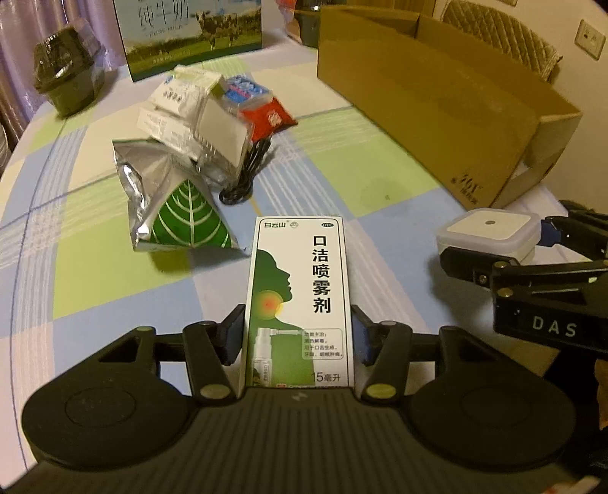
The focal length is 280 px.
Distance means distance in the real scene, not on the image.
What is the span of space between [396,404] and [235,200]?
22.0 cm

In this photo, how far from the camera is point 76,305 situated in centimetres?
18.3

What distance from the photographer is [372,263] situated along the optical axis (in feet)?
0.708

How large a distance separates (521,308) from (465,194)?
0.188 metres

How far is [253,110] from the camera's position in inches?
11.74

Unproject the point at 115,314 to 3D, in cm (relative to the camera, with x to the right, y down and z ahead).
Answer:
(-14.3, 5.7, 18.3)

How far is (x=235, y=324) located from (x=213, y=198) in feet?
0.515

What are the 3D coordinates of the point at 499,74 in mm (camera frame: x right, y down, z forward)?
(296, -248, 287)

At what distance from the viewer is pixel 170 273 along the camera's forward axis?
207mm

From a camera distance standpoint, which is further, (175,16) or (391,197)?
(175,16)

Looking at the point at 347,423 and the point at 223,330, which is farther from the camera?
the point at 223,330

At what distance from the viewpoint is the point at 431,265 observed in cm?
21.5

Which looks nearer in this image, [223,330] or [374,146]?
[223,330]

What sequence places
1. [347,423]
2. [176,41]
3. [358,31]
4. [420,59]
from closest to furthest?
[347,423] → [420,59] → [358,31] → [176,41]

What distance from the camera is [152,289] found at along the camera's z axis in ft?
0.650

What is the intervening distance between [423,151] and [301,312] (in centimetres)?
22.9

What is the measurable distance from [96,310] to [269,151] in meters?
0.229

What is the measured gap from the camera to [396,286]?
205mm

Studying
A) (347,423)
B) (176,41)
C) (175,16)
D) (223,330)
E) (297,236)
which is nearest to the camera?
(347,423)

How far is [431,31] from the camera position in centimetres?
34.9

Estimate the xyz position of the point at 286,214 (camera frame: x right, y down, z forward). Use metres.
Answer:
(-0.011, -0.024, 0.243)

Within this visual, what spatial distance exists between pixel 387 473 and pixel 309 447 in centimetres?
1.5

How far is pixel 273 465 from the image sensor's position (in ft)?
0.123
